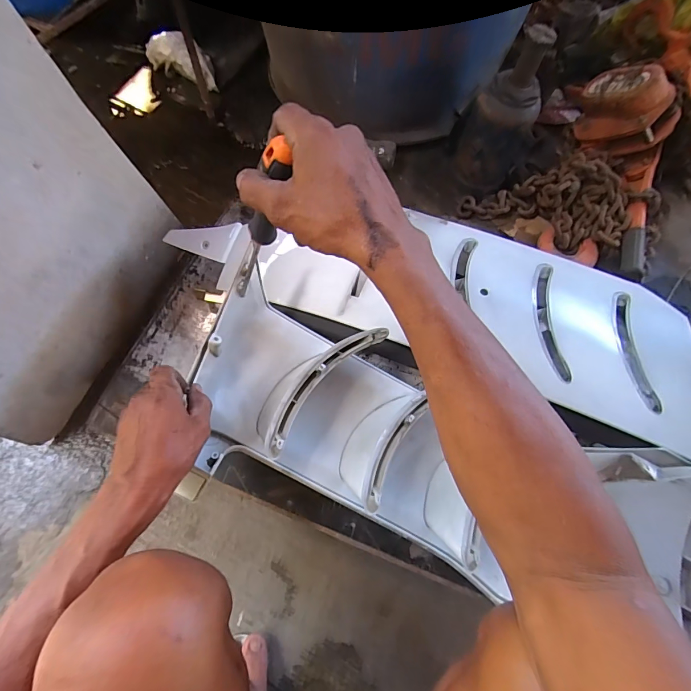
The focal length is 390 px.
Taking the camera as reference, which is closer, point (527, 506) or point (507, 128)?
point (527, 506)

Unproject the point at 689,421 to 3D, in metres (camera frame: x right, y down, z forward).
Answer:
(0.459, 0.102, 0.516)

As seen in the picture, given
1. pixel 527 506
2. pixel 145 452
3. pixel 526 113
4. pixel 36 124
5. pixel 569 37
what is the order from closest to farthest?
pixel 527 506 < pixel 145 452 < pixel 36 124 < pixel 526 113 < pixel 569 37

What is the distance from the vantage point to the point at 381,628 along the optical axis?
21.19 inches

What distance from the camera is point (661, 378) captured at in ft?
1.747

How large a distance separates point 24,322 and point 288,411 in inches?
15.38

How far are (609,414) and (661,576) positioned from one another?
0.637 ft

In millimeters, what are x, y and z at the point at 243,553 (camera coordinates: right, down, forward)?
(-151, 307, 569)

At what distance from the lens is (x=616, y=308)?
60.0 centimetres

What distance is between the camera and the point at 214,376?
499mm

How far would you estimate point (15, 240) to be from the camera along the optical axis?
494mm

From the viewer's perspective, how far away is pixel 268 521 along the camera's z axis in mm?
578

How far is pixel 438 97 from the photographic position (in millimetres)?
742

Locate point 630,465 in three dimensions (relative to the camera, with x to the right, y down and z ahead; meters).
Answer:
(0.376, 0.158, 0.509)

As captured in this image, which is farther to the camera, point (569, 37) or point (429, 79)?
point (569, 37)

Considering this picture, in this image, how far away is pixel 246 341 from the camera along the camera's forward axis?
533mm

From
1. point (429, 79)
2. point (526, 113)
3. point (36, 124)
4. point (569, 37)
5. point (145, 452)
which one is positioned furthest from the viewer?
point (569, 37)

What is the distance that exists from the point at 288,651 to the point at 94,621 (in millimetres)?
395

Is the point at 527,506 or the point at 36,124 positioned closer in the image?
the point at 527,506

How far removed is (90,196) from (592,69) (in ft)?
3.672

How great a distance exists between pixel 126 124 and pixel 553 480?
105.4cm

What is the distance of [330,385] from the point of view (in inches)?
21.54

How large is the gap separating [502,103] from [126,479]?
753 millimetres
